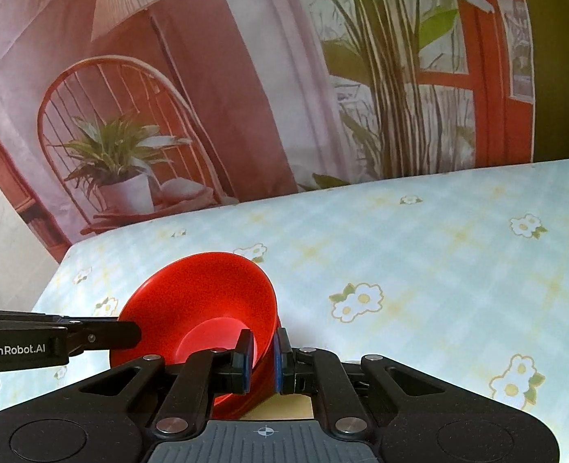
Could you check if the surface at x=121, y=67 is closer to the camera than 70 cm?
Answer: Yep.
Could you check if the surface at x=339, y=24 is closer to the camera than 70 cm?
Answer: Yep.
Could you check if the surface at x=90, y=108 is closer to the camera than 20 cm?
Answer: Nope.
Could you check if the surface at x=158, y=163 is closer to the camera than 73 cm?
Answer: Yep.
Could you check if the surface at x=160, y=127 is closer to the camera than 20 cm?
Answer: Nope.
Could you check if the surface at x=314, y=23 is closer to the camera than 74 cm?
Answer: Yep.
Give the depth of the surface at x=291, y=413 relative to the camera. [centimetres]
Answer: ~15.7 cm.
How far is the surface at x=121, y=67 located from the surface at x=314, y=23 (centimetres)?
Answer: ~29.5 cm.
